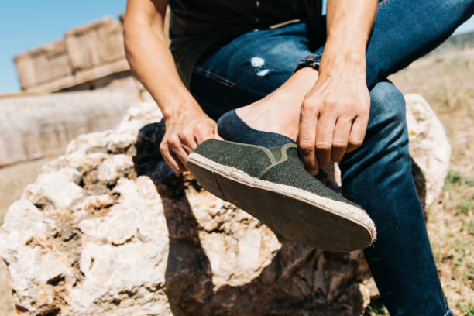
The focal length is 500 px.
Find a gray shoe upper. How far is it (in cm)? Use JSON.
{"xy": [267, 164], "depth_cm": 64.2}
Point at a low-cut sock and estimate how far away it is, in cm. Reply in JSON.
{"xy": [247, 132], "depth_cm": 72.8}
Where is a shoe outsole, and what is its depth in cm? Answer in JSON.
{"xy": [287, 208], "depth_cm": 63.0}
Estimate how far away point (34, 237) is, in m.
0.869
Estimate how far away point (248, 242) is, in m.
0.992
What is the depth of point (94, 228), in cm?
90.9
